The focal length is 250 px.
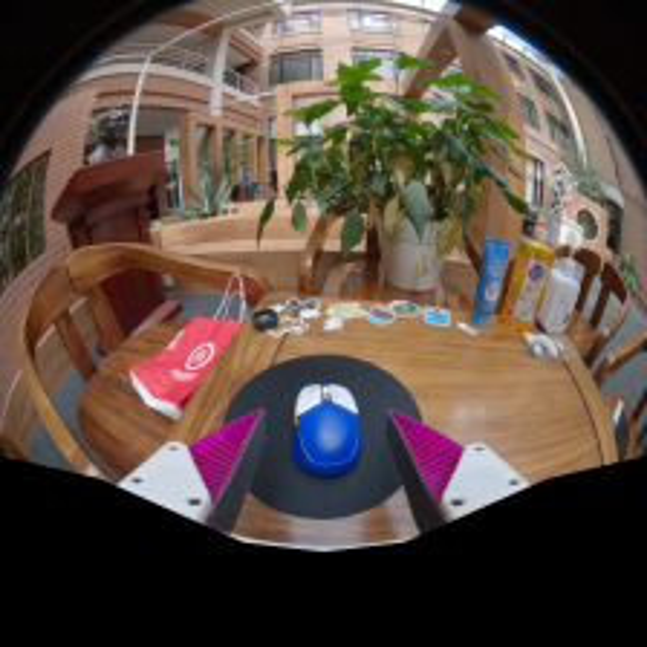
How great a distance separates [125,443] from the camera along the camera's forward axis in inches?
13.51

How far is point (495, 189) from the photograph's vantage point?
3.492ft

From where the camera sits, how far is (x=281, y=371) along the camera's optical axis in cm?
31.9

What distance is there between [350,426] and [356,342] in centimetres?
17.7

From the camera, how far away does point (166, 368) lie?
493mm

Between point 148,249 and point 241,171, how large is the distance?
5879mm

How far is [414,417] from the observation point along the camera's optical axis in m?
0.254

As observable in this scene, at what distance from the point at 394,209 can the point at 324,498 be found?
717 millimetres

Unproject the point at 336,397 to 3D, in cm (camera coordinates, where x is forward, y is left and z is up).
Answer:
(25.5, -1.3, -7.7)

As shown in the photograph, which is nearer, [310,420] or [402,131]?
[310,420]

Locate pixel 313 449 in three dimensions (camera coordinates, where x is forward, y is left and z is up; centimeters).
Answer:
(19.5, 0.9, -10.7)

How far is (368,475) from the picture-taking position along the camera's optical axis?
0.200 metres

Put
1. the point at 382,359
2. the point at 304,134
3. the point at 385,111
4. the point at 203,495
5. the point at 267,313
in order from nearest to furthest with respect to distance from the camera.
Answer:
the point at 203,495 → the point at 382,359 → the point at 267,313 → the point at 385,111 → the point at 304,134

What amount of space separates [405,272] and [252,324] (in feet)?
1.946

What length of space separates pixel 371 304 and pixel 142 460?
21.14 inches

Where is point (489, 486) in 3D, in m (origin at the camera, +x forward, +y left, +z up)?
(0.062, -0.062, -0.061)

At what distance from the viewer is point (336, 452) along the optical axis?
19.2 centimetres

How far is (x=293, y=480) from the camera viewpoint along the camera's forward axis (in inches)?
7.71

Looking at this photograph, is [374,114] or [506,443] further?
[374,114]

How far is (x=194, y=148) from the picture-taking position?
361.0 centimetres

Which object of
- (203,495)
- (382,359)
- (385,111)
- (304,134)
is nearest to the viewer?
(203,495)

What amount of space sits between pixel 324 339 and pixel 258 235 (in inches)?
24.29

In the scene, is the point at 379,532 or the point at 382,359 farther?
the point at 382,359
